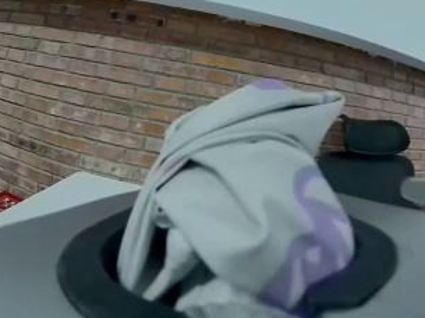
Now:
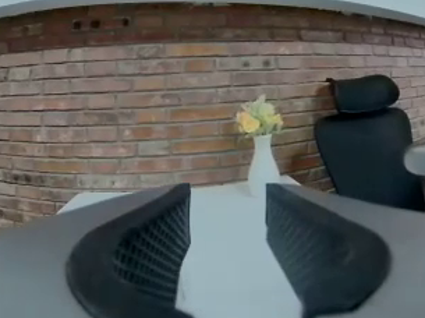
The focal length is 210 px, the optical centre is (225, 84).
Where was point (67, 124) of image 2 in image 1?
[83, 105]
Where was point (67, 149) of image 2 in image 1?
[77, 128]
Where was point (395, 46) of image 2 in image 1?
[414, 95]
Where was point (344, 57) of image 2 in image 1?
[362, 97]
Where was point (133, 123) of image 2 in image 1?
[145, 117]
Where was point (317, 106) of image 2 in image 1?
[326, 140]
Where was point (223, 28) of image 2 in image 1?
[250, 47]
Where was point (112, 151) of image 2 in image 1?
[119, 139]
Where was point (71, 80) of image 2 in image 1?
[97, 64]
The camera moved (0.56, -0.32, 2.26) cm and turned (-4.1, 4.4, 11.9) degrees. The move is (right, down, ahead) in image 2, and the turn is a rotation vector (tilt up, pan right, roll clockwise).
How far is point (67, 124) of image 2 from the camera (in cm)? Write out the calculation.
In image 1: (83, 105)
Lens distortion: too large to triangulate
Depth by eye: about 65.7 cm
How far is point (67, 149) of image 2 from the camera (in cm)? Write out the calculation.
In image 1: (77, 128)
Lens distortion: too large to triangulate
Depth by eye: about 64.9 cm
